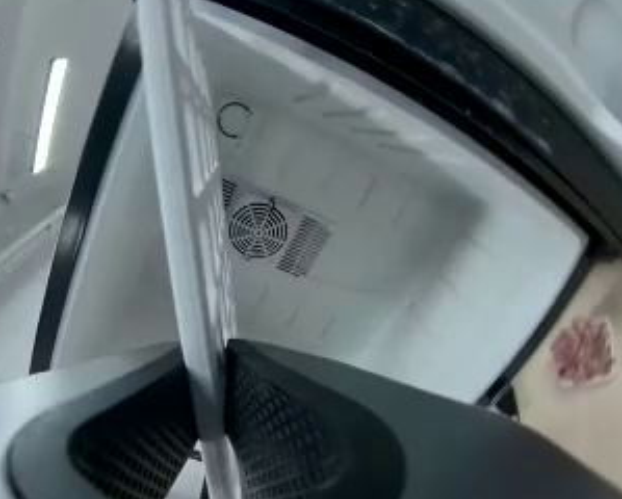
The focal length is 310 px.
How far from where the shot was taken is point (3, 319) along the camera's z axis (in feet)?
7.60

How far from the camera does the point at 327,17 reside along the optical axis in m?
0.14

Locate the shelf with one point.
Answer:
[177,175]

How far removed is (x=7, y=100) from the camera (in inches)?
96.26

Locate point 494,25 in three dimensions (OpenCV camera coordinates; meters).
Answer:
(0.109, -0.116, 0.145)

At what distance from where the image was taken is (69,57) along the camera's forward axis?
278.1 centimetres

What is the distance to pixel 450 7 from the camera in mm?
137

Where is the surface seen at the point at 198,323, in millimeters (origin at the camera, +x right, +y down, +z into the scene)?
(-33, 23, 90)

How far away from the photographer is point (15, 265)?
2.77 m

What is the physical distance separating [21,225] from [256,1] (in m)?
4.48

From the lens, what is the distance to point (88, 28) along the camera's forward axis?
8.706 feet

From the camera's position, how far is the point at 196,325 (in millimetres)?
90
